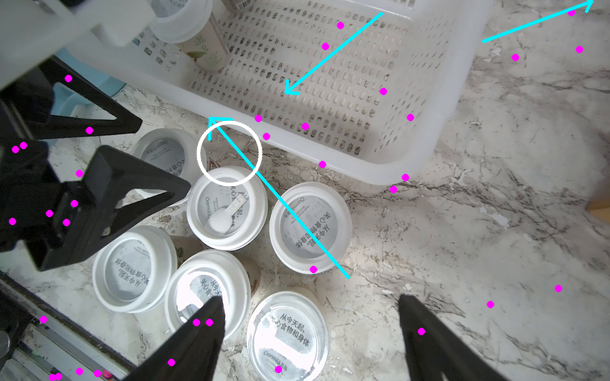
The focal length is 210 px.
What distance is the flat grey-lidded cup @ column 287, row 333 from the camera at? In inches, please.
Relative to the camera, the flat grey-lidded cup @ column 287, row 333 sits at a depth of 7.1 inches.
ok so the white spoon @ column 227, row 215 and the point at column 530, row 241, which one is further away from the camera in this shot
Between the white spoon @ column 227, row 215 and the point at column 530, row 241, the object deeper in the scene is the point at column 530, row 241.
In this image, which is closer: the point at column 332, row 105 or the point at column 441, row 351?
Measured from the camera, the closer of the point at column 332, row 105 and the point at column 441, row 351 is the point at column 441, row 351.
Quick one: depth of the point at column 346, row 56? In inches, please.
From the lens, the point at column 346, row 56 is about 10.8 inches away.
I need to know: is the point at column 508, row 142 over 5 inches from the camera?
yes
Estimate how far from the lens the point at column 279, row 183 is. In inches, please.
Measured from the camera, the point at column 279, row 183 is 10.3 inches away.
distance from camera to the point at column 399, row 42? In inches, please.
The point at column 399, row 42 has a depth from the camera of 10.7 inches.
